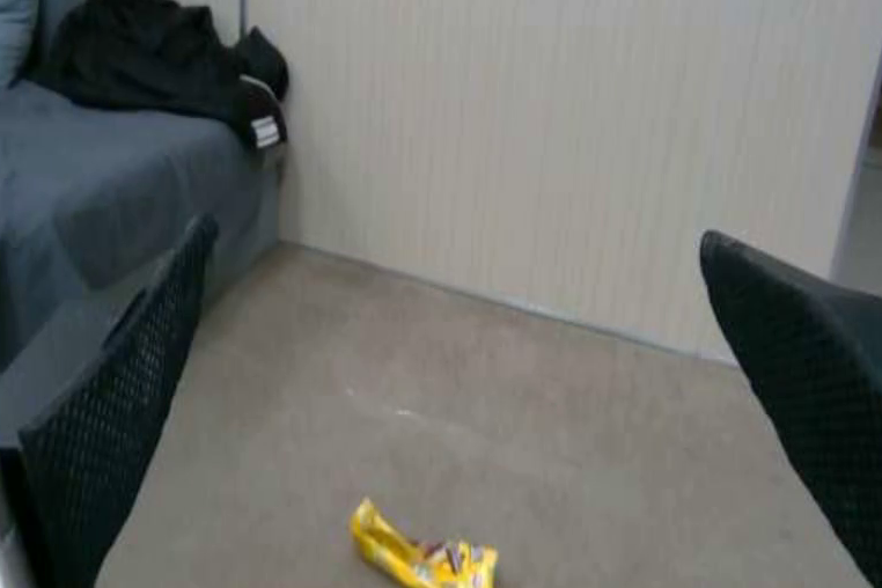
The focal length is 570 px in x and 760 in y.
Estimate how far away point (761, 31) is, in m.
1.049
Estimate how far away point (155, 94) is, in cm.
116.4
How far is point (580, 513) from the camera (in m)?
0.819
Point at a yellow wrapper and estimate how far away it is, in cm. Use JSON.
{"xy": [448, 573], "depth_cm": 68.9}
